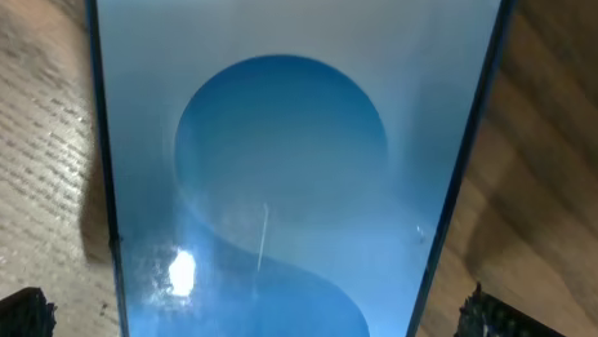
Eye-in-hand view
As for the spot at <9, 307> and the spot at <459, 238>, the farther away is the spot at <459, 238>.
The distance from the camera to the spot at <561, 0> is 3 inches.
From the camera's viewpoint, the closer of the spot at <320, 71> and the spot at <94, 324> is the spot at <320, 71>.
From the lens, the spot at <367, 191> is about 4 inches away.
